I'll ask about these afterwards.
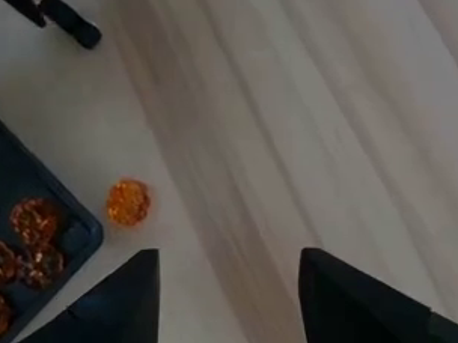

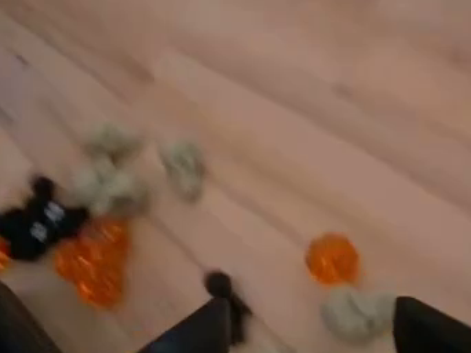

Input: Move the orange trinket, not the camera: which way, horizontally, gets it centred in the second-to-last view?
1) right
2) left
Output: 1
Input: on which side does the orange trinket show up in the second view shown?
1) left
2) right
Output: 2
